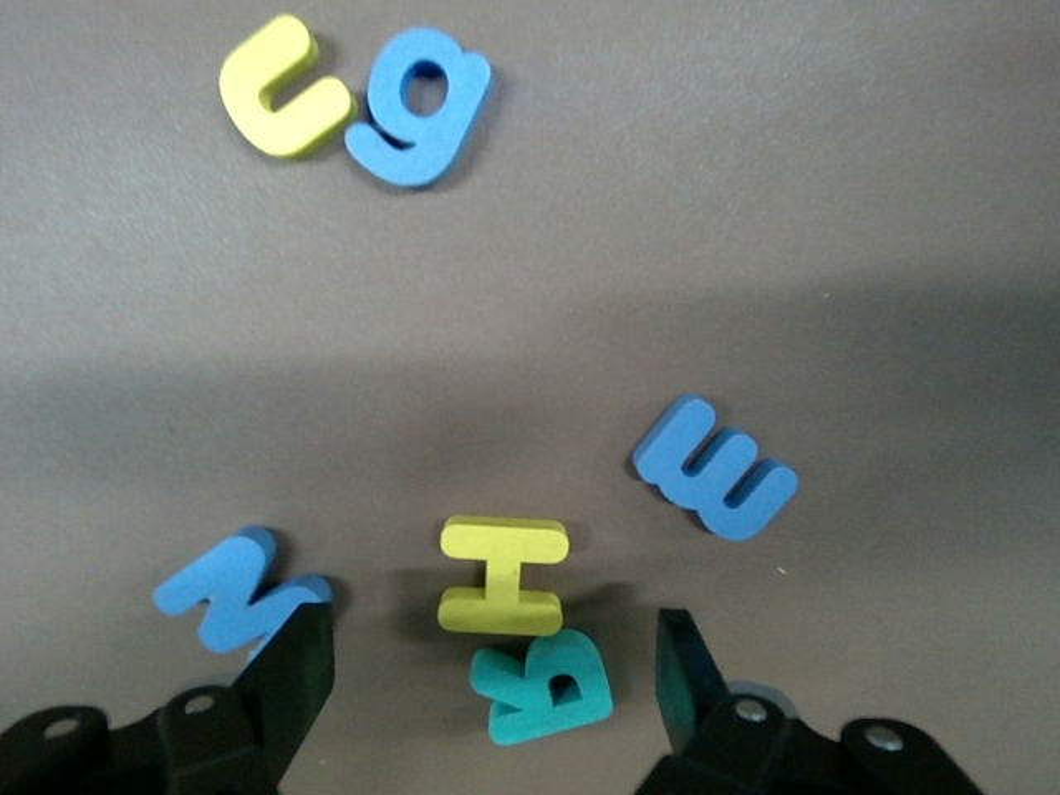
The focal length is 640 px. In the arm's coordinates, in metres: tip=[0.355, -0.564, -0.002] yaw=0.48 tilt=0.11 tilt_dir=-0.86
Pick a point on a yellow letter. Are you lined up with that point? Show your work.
Yellow letter: at (282, 50)
Where the gripper would land: (495, 638)
Error right in the image ≈ -0.041 m
Error up in the image ≈ 0.141 m
Image right, in the arm's axes = (cos(yaw), sin(yaw)) = (cos(0.48), sin(0.48)) = (0.887, 0.462)
Image up, in the arm's axes = (-sin(yaw), cos(yaw)) = (-0.462, 0.887)
Move = error right * image right + error up * image up = -0.041 * (0.887, 0.462) + 0.141 * (-0.462, 0.887) = (-0.102, 0.106) m
New position = tip + move = (0.355, -0.564) + (-0.102, 0.106) = (0.253, -0.458) m
Length of the move = sqrt((-0.102)^2 + 0.106^2) = 0.147 m
Lined up (within 0.02 m)? 0.147 >= 0.02, so no
